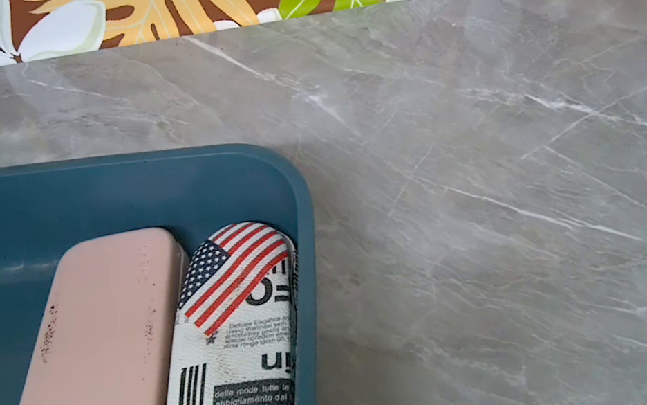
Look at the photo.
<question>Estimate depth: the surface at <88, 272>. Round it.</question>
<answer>28cm</answer>
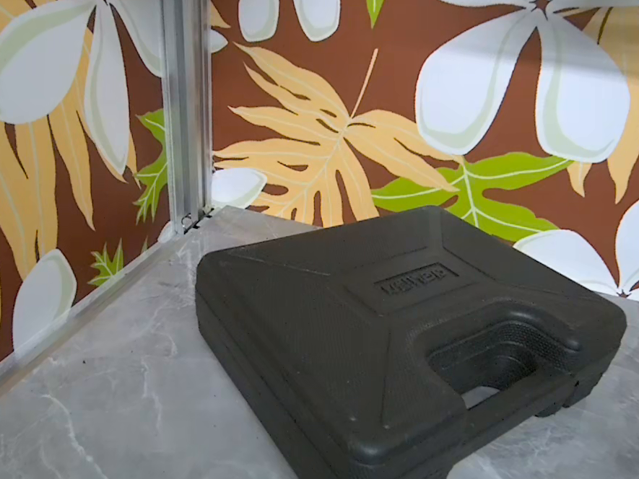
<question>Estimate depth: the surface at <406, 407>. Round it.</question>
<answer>22cm</answer>
